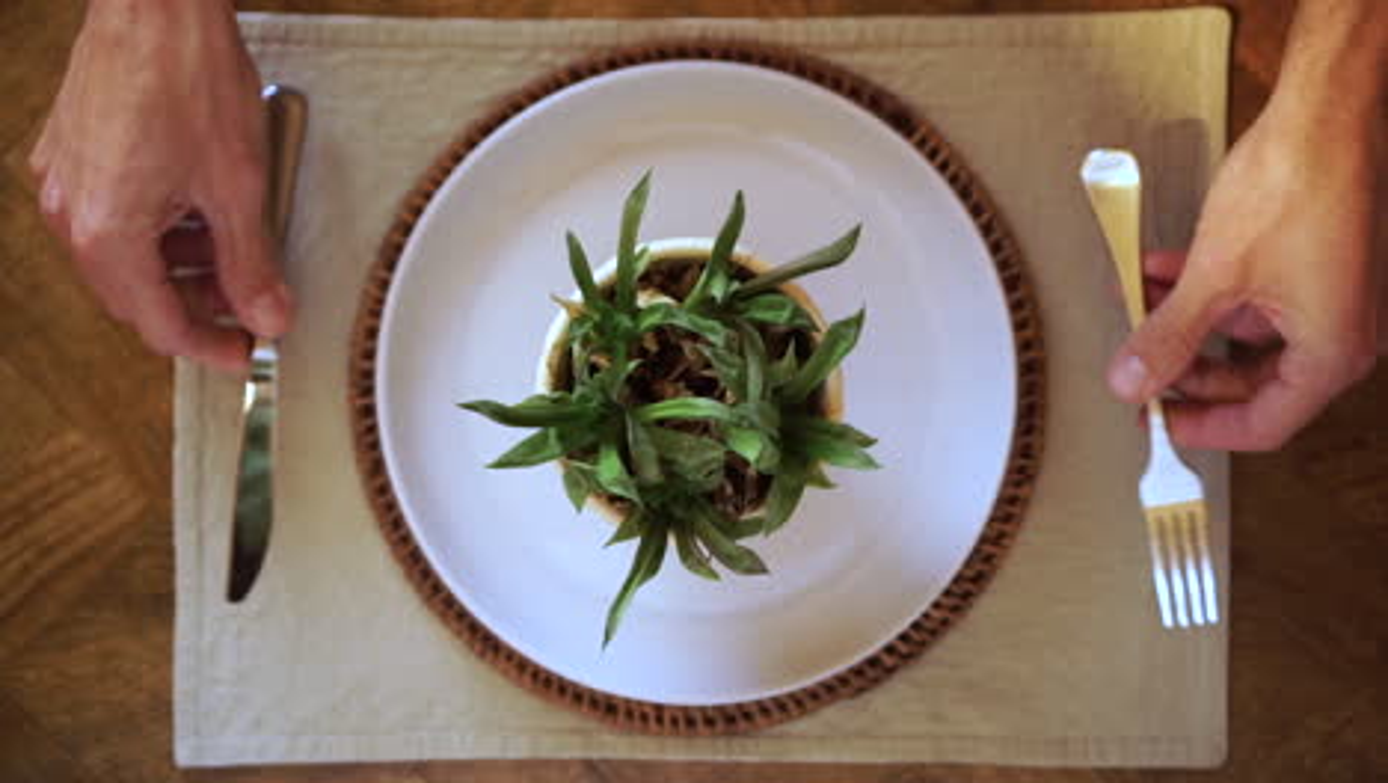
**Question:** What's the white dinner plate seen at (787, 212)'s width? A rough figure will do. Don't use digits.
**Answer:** Two hundred sixty-five millimetres.

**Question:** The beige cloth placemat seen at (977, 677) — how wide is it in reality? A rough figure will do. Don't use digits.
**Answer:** Four hundred nine millimetres.

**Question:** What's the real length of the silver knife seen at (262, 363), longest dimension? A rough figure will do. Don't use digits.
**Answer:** Two hundred twenty-one millimetres.

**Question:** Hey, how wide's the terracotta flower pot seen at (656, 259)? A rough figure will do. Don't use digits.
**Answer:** One hundred seven millimetres.

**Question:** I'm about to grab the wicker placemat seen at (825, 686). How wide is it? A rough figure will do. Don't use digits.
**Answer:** Two hundred ninety millimetres.

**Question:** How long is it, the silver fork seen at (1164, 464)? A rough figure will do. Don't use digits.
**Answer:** Two hundred three millimetres.

